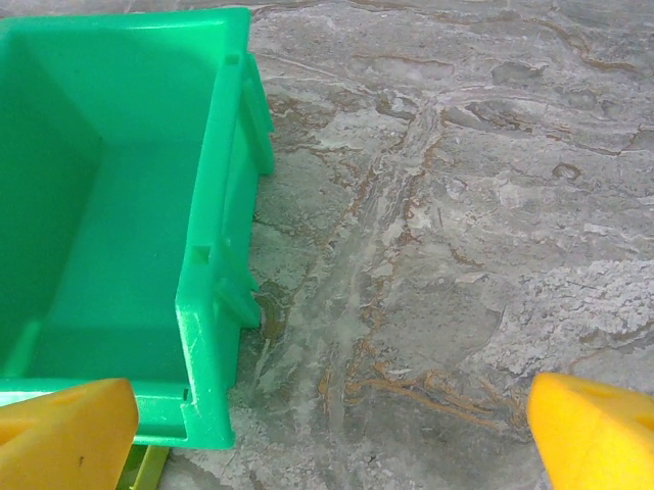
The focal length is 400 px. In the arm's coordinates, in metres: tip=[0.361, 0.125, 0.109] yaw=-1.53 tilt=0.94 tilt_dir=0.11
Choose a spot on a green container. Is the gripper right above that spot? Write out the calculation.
Green container: pixel (137, 152)
Spot straight below the gripper: (351, 424)
Error right in the picture ~ -0.124 m
Error up in the picture ~ 0.153 m
Picture right, in the arm's axes = (cos(yaw), sin(yaw)) = (cos(-1.53), sin(-1.53)) = (0.041, -0.999)
Picture up, in the arm's axes = (-sin(yaw), cos(yaw)) = (0.999, 0.041)
Move = error right * picture right + error up * picture up = -0.124 * (0.041, -0.999) + 0.153 * (0.999, 0.041) = (0.148, 0.130) m
Goal = tip + move = (0.361, 0.125) + (0.148, 0.130) = (0.509, 0.255) m
Length of the move = sqrt(0.148**2 + 0.130**2) = 0.197 m
Lined up (within 0.02 m)? 0.197 >= 0.02, so no
